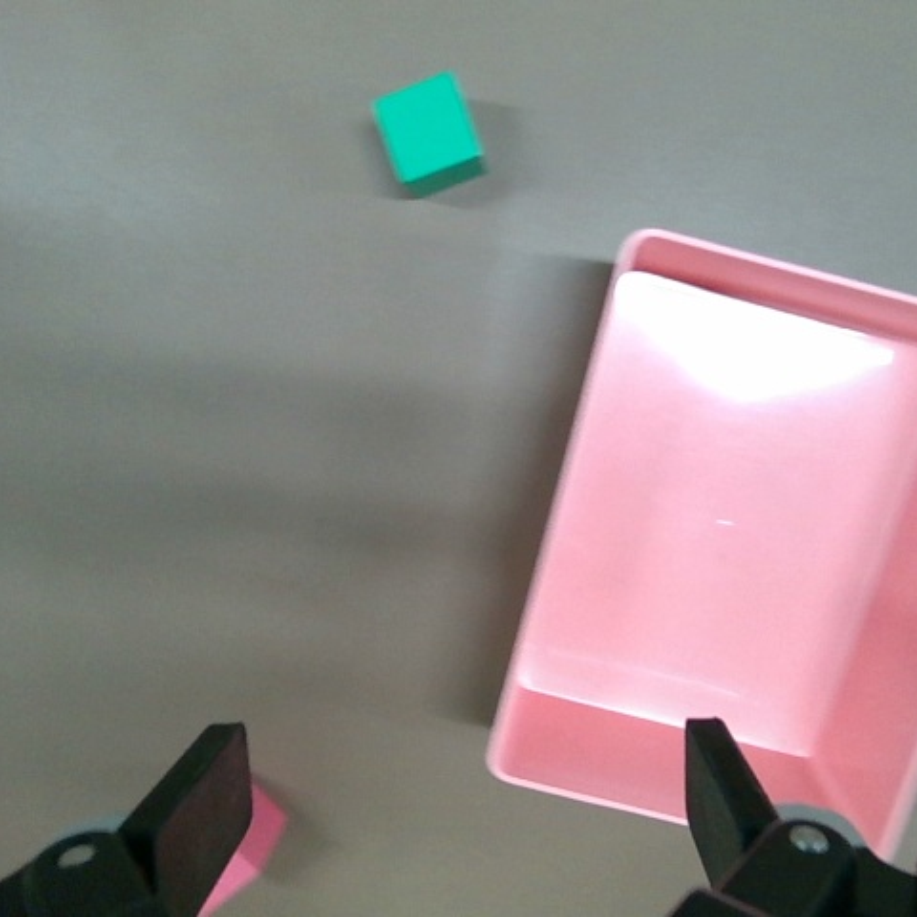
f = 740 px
(1) How far is the pink bin seen at (665, 755) displaced sideways from the gripper fingers, in centimetres? Round it.
Solution: Around 11 cm right.
(2) How deep is the pink bin seen at (665, 755) relative to the fingertips, in the gripper's pointing direction, in centimetres? Round it.
Solution: Still 31 cm.
(3) Tool frame: the pink bin seen at (665, 755)'s up/down offset from the tool axis, in centimetres? Round it.
Solution: Offset is 17 cm down.
